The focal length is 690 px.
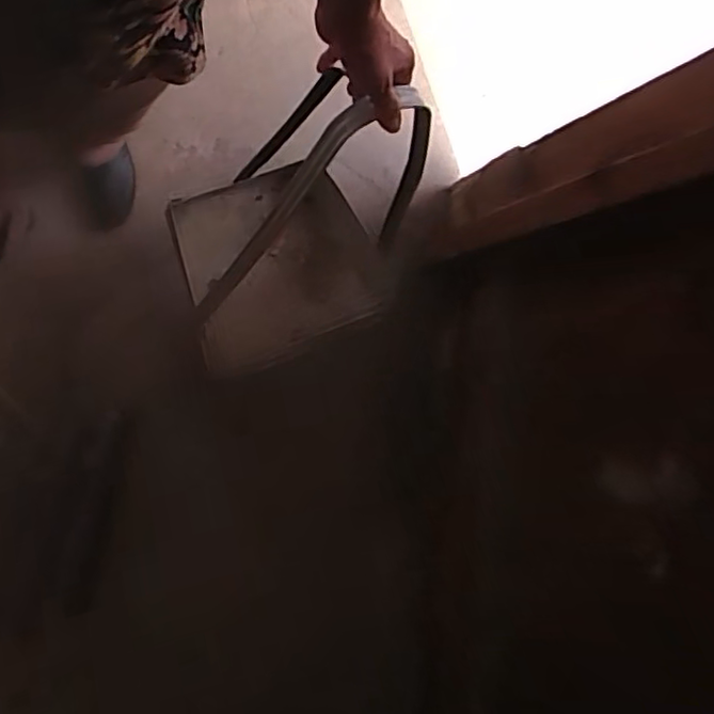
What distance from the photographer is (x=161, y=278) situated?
116.3 cm

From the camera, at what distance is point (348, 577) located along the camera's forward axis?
1211 millimetres

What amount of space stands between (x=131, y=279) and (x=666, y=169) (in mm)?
792

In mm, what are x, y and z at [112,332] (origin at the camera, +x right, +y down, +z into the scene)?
(-415, -45, 1129)

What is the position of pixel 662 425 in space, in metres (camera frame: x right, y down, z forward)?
(0.309, 0.050, 0.871)

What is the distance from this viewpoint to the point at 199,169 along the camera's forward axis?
114.7 cm

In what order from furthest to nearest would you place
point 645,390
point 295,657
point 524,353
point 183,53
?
point 295,657
point 524,353
point 645,390
point 183,53

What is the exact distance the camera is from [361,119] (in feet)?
1.930

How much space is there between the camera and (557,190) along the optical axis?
982mm

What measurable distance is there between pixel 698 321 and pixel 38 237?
0.910m

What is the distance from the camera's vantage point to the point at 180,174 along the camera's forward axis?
1.136 m

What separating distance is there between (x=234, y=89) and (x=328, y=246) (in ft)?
1.328

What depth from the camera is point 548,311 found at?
101.0 centimetres

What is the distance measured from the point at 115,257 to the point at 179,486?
392 millimetres

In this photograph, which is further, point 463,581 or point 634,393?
point 463,581

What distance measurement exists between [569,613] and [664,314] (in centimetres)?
38.8

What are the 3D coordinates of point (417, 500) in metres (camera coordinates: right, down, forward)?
(0.072, 0.192, 1.184)

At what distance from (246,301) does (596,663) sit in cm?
58.6

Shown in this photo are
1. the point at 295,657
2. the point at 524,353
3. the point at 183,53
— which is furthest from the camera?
the point at 295,657

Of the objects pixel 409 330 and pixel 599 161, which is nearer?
pixel 599 161

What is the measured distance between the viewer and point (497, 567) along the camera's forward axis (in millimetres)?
1090

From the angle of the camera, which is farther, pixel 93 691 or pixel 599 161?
pixel 93 691

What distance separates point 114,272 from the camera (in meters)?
1.127
